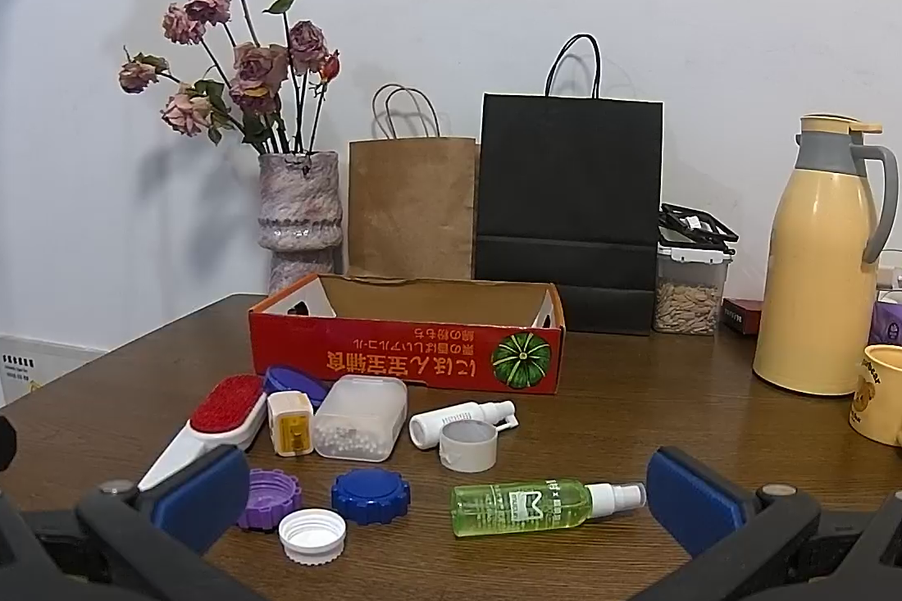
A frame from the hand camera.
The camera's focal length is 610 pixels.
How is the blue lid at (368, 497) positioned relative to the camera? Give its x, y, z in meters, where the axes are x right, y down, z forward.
-0.055, 0.127, 0.390
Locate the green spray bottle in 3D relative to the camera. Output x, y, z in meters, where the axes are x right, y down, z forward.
0.049, 0.125, 0.371
